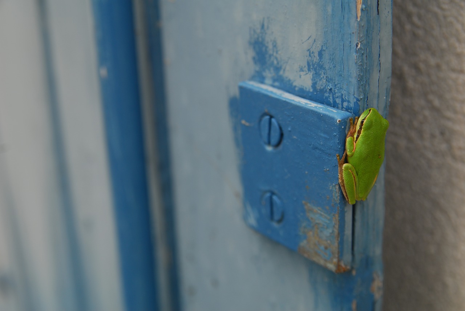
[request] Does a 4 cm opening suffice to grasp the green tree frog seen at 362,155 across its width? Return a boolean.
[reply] True
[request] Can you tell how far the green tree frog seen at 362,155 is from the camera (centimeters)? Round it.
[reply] Approximately 26 cm.
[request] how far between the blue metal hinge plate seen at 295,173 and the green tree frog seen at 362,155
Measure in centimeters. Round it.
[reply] Approximately 3 cm.
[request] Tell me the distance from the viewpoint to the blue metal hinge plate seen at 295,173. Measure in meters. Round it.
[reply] Approximately 0.28 m.
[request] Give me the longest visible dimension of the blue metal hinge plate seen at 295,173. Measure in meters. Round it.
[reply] Approximately 0.08 m.
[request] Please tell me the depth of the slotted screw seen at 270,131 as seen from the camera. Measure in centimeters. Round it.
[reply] Approximately 29 cm.
